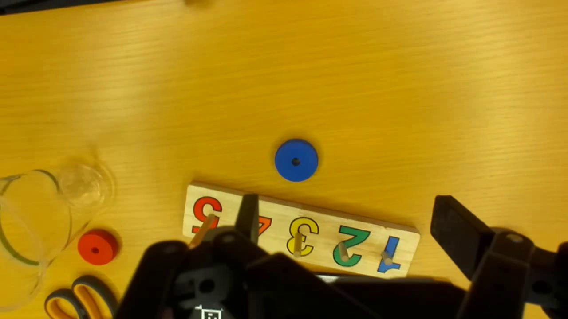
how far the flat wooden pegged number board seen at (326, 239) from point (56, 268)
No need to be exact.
29 cm

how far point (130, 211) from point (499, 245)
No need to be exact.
31 cm

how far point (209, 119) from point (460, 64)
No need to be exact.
21 cm

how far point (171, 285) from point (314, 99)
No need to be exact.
21 cm

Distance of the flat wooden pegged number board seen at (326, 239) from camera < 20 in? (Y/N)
Y

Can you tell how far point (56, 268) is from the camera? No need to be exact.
35 cm

